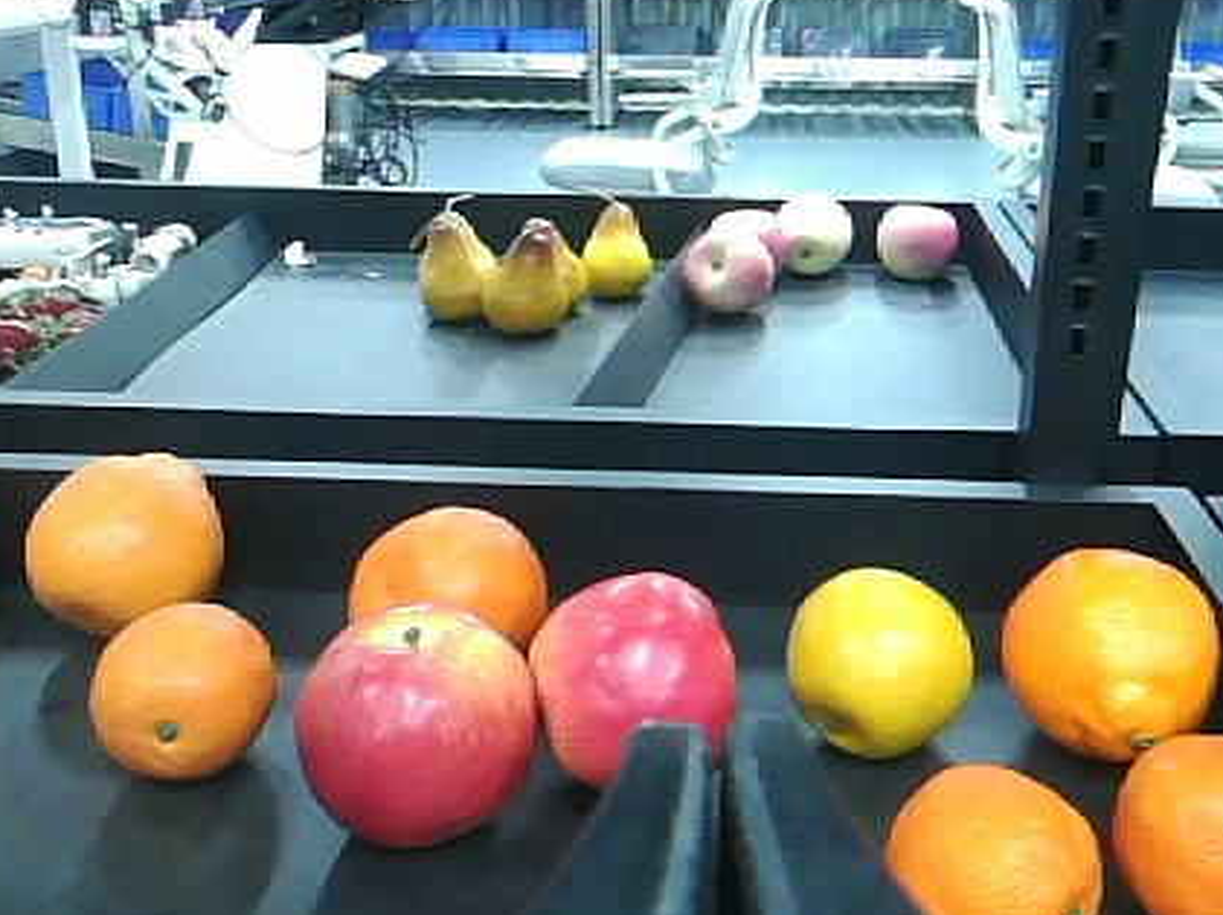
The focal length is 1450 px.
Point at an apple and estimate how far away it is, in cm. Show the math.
Position in the image: (416, 704)
Opposite edges: (300, 762), (532, 685)
Span in the image = √((532 - 300)² + (762 - 685)²) = 244 px
True span ≈ 9.1 cm
Depth = focal length · true span / span in the image = 1450 · 9.1 / 244 = 54.1 cm
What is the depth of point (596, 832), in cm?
9.8
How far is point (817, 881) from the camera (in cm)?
9.1
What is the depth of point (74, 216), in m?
1.497
